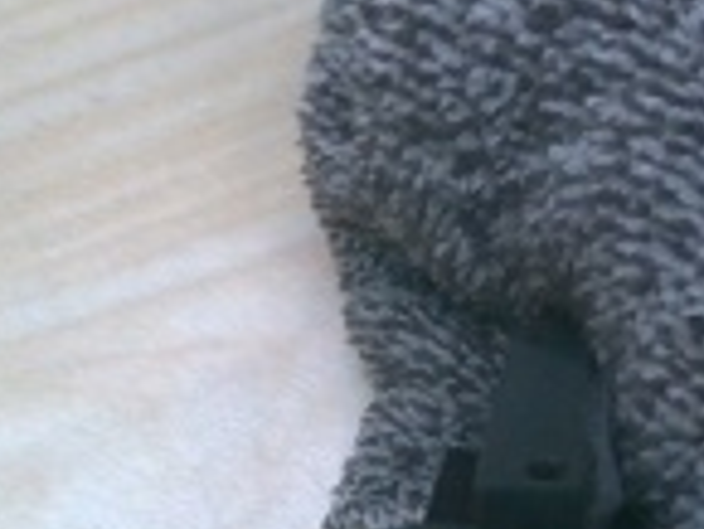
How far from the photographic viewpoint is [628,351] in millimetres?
73

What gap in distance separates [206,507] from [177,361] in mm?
17

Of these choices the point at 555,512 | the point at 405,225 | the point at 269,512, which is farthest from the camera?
the point at 269,512

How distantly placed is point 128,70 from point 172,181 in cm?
1.6

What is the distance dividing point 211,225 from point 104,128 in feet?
0.06

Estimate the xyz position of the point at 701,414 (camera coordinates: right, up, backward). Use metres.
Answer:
(0.024, -0.010, -0.070)

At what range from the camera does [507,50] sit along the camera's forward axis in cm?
8.0

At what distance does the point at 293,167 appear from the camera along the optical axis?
0.14 metres

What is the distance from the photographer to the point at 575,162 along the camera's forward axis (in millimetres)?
77

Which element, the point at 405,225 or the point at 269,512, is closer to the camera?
the point at 405,225

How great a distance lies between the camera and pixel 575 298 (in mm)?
78

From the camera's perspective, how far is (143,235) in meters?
0.13

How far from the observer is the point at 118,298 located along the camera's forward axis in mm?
132

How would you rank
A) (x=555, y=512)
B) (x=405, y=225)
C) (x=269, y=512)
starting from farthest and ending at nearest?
(x=269, y=512)
(x=405, y=225)
(x=555, y=512)

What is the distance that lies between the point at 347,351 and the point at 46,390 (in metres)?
0.03

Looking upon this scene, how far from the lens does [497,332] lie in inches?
3.42

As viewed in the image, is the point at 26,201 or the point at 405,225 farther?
the point at 26,201

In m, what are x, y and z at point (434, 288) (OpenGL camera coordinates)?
(0.007, -0.002, -0.089)

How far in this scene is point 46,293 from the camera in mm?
133

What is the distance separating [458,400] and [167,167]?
0.198 ft

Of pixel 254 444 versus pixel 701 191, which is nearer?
pixel 701 191

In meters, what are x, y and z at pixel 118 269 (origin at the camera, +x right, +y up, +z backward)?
(-0.026, -0.001, -0.133)
